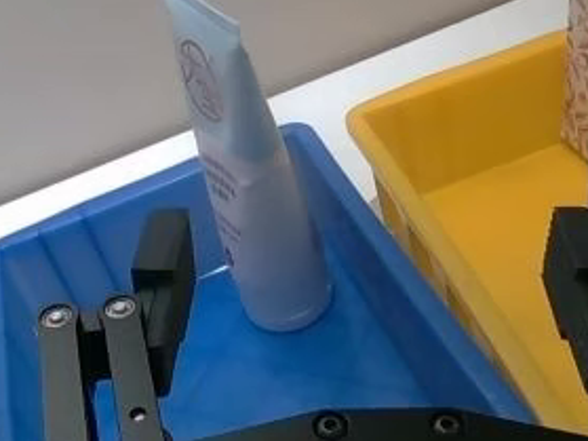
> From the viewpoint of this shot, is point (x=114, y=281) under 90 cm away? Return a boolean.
True
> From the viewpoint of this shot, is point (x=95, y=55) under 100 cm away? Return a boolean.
True
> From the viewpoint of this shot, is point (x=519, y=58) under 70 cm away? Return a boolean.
True
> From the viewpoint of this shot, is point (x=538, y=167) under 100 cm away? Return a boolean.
True
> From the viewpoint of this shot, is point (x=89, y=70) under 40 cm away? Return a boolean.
False
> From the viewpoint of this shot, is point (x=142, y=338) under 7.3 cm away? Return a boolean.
False
